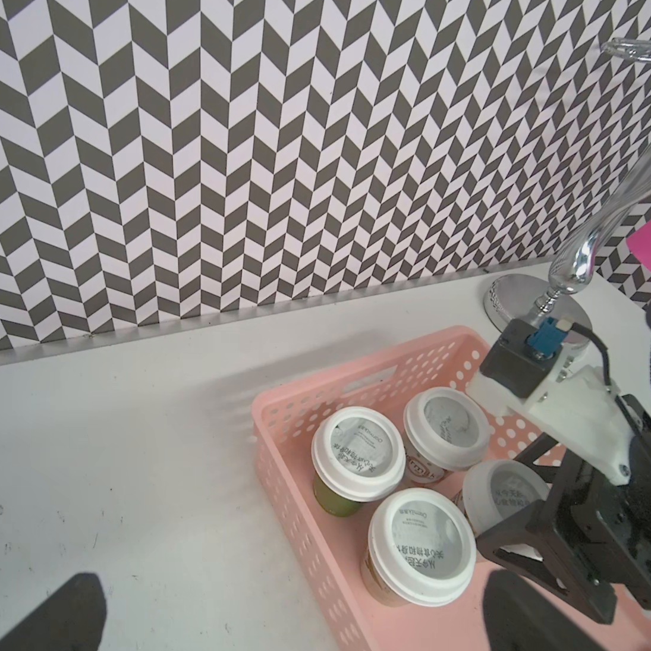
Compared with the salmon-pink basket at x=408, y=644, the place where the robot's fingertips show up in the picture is higher.
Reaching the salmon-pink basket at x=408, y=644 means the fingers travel 10.3 centimetres right, 23.1 centimetres down and 11.2 centimetres forward.
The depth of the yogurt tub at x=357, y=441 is 32.0 centimetres.
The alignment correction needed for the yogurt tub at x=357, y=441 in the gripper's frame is 6.9 centimetres right and 11.7 centimetres down.
